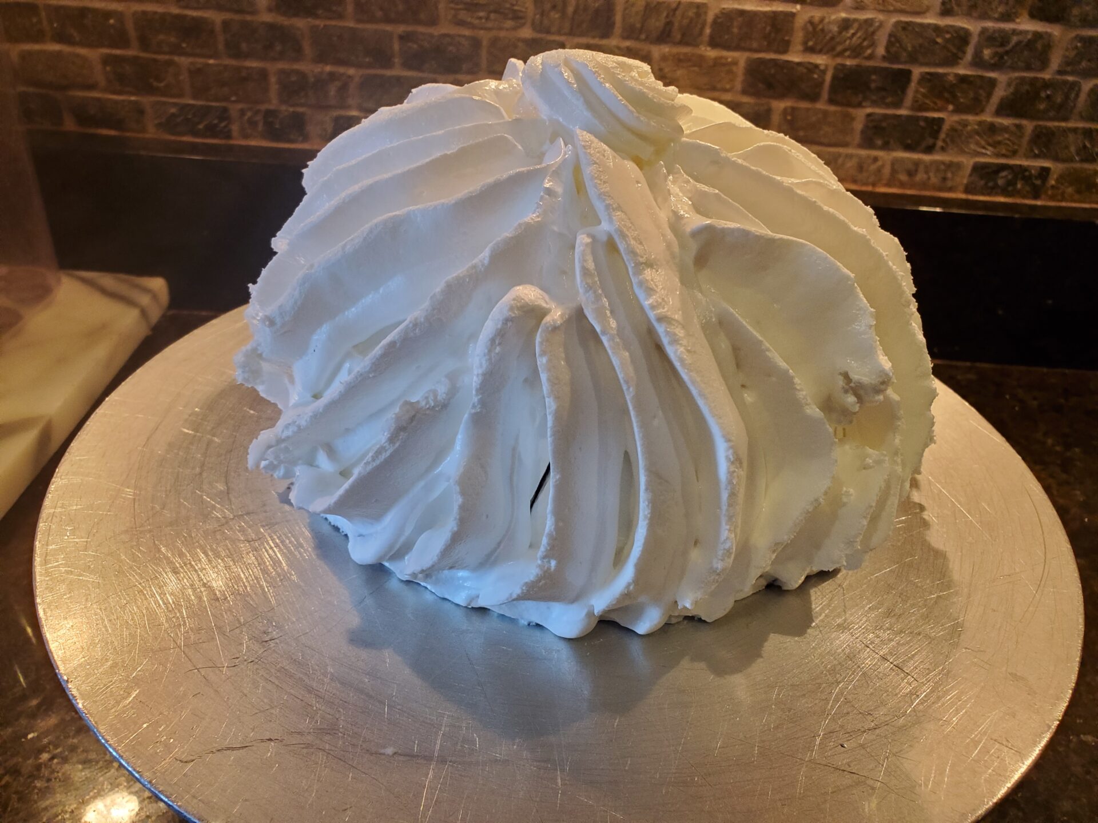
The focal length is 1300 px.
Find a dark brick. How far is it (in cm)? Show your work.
Location: (900, 132)
Edges: (862, 132), (941, 132)
Apparent size = 941 - 862 = 79 px
Actual size ≈ 4.9 cm
Distance from the camera = focal length * actual size / apparent size = 1300 * 4.9 / 79 = 80.6 cm
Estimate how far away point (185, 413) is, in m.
0.60
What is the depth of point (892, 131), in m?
0.81
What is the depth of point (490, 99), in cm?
54.1
